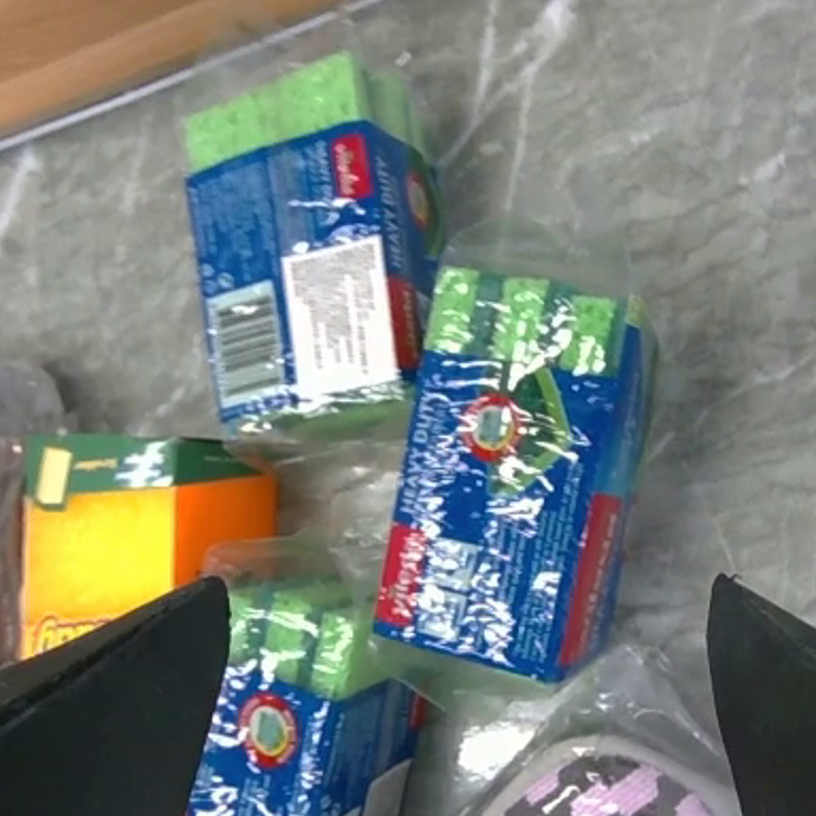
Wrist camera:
To bring the tool in line with the orange-yellow pack, nudge it left.
Along where the gripper points, the separation between its tips and the orange-yellow pack is 10.5 cm.
